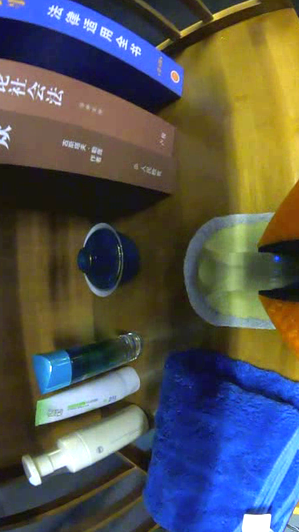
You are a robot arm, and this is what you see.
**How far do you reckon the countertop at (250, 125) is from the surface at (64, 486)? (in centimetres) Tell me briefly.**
~46.6 cm

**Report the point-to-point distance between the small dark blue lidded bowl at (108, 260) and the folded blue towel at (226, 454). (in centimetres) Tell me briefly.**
Somewhere around 21.4 cm.

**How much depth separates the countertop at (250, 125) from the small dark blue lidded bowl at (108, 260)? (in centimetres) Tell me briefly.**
Approximately 7.6 cm.

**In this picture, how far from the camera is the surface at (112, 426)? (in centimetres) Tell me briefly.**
27.3 cm from the camera.

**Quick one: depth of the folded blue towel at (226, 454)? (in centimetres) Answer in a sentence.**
The depth is 15.8 cm.

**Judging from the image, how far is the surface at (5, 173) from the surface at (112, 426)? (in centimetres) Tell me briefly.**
Just about 28.2 cm.

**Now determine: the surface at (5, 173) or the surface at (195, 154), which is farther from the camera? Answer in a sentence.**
I think the surface at (195, 154).

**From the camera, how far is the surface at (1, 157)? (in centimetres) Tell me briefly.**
Looks like 13.7 cm.

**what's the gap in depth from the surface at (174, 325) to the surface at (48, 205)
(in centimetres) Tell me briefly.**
4.8 cm, approximately.

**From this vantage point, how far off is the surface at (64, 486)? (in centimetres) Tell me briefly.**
Approximately 24.8 cm.

